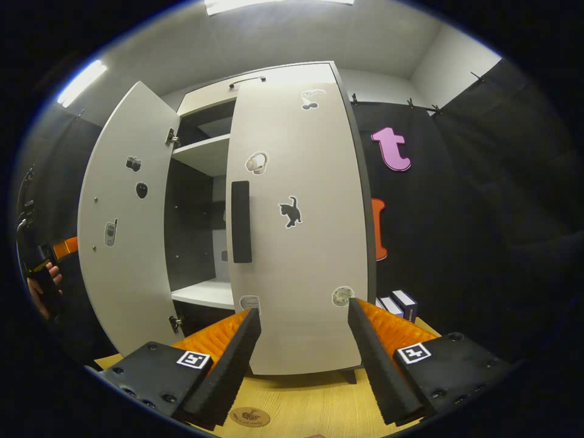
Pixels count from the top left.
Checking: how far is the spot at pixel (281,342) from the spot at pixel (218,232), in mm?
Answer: roughly 543 mm
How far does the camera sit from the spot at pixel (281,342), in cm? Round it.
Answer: roughly 33 cm
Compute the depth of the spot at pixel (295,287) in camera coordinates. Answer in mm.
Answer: roughly 344 mm
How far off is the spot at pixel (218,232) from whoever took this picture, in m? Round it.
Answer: roughly 0.74 m
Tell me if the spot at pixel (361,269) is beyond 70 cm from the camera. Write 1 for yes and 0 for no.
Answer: 0
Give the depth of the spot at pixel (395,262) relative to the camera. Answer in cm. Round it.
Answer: roughly 82 cm
